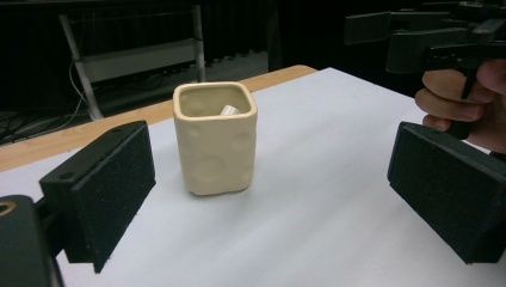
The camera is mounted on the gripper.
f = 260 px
Input: I'm curious how long the cream cup is. (Unit: inches)
Output: 5.1 inches
Input: need width of the cream cup
(Unit: inches)
Output: 3.2 inches
Input: How far off is the cream cup from whoever took this picture? (Unit: inches)
Output: 10.0 inches
